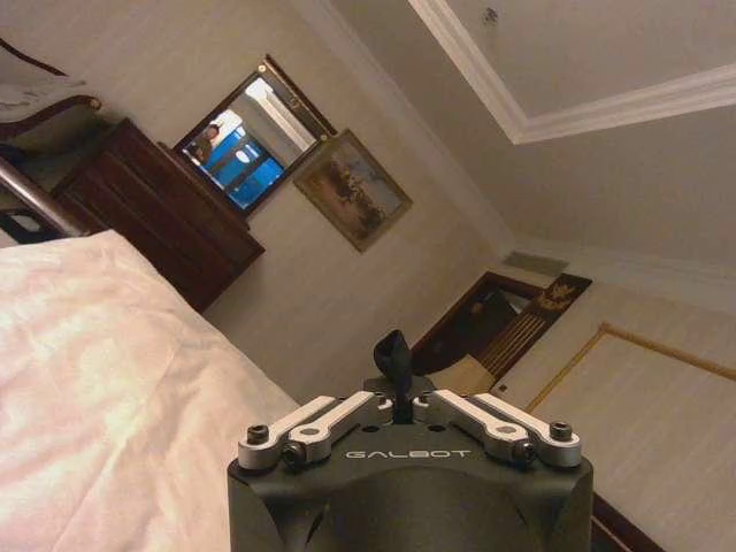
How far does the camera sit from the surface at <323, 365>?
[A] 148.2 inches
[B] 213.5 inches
[A]
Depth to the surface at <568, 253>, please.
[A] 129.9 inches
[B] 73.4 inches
[A]
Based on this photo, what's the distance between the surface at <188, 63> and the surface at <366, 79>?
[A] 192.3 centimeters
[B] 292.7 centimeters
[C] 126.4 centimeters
[C]
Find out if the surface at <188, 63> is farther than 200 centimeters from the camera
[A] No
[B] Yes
[B]
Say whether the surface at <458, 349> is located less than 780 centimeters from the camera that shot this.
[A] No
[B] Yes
[B]
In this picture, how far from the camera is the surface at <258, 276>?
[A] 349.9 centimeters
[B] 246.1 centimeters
[A]
